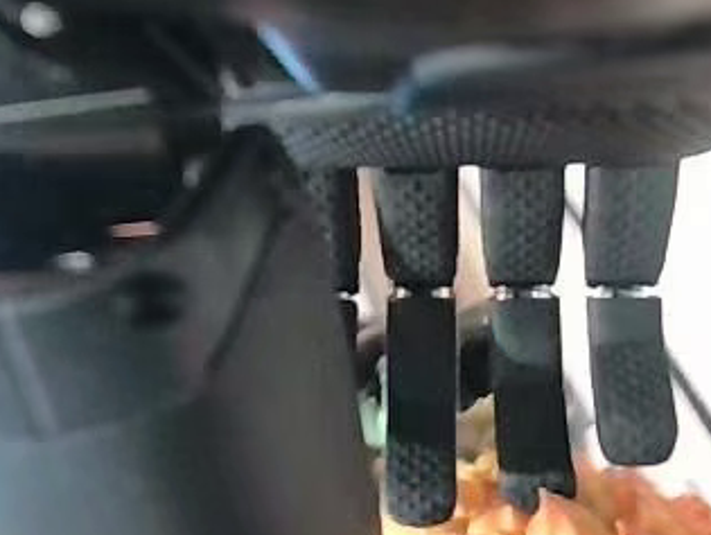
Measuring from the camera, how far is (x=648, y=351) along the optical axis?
131 mm

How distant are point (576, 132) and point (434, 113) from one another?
17 mm

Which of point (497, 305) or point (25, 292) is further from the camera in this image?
point (497, 305)

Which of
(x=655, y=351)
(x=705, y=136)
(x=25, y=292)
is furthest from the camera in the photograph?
(x=655, y=351)

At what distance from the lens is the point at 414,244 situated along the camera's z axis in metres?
0.141

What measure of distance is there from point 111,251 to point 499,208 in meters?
0.099

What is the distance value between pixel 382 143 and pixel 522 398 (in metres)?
0.071

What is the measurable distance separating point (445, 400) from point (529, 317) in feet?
0.083

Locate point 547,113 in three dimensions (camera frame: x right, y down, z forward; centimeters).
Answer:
(2.0, -1.6, 7.1)

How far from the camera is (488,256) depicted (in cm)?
14.4

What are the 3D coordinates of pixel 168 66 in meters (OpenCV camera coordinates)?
(-0.013, -0.014, 0.054)

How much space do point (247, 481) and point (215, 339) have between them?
0.012 m

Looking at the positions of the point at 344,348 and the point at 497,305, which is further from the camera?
the point at 497,305

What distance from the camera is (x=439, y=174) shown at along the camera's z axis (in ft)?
0.433

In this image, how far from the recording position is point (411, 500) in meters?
0.134

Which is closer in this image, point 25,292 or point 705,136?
point 25,292

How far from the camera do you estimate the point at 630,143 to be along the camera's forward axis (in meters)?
0.079

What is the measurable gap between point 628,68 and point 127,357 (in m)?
0.042

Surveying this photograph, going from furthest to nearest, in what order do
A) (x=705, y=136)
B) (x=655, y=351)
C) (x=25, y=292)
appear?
(x=655, y=351) → (x=705, y=136) → (x=25, y=292)

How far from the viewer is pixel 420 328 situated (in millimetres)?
148

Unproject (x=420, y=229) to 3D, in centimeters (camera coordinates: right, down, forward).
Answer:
(1.3, -0.8, 13.9)

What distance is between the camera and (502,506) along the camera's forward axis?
126 millimetres

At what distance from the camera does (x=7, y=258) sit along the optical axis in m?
0.057
